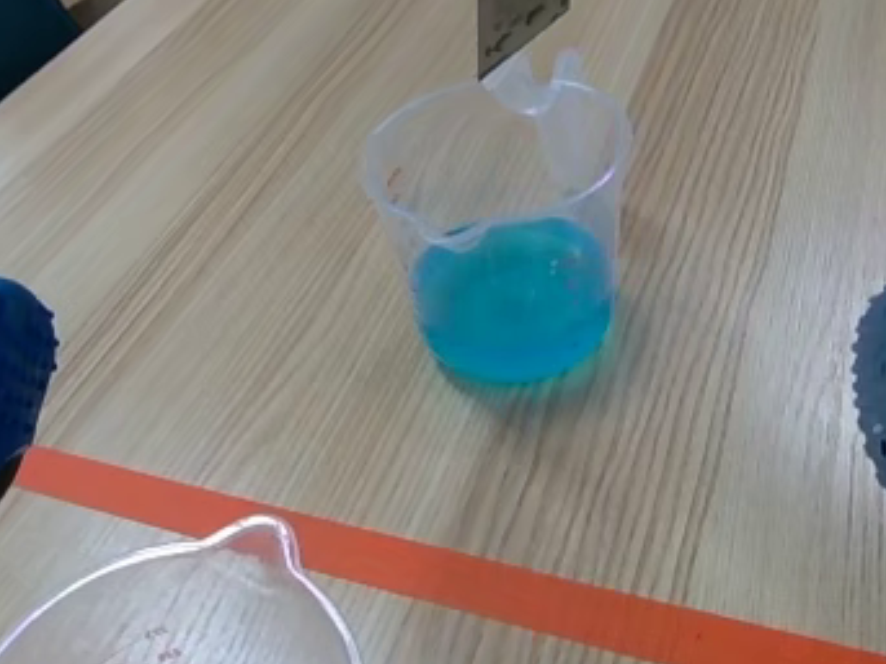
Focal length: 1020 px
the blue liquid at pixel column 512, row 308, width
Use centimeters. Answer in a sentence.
To fit around the blue liquid at pixel column 512, row 308, the fingers should spread 7 centimeters.
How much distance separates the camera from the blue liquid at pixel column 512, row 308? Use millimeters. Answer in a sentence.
The camera sees the blue liquid at pixel column 512, row 308 at a depth of 349 millimeters.
